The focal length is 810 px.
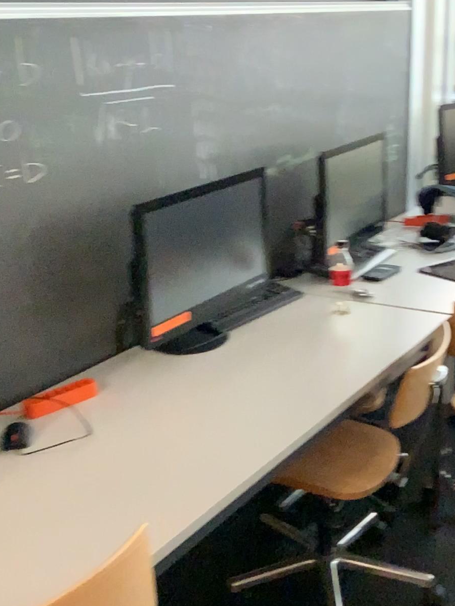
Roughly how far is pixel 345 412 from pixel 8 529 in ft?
4.05

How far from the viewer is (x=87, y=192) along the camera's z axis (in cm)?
214

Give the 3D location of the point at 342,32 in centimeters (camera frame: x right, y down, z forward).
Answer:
(45, -105, 315)

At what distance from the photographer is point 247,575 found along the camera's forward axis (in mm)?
2410

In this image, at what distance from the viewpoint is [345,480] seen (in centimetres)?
218

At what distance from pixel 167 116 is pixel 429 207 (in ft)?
5.05

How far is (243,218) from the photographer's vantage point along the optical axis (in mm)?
2357

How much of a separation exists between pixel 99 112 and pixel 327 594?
4.95 ft

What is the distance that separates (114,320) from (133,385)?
0.93 feet

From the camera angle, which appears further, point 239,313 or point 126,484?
point 239,313

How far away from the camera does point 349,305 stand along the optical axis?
8.58 feet

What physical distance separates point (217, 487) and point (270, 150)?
153 centimetres

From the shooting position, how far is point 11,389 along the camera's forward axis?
6.58 ft

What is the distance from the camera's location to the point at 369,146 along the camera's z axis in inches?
118

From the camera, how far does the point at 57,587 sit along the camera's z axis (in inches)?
52.1

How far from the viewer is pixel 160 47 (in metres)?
2.30

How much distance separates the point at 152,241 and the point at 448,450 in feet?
4.26

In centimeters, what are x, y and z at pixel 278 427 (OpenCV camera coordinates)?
(11, 28, 183)

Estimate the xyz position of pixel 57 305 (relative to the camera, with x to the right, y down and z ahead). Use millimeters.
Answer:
(-448, 8, 2121)
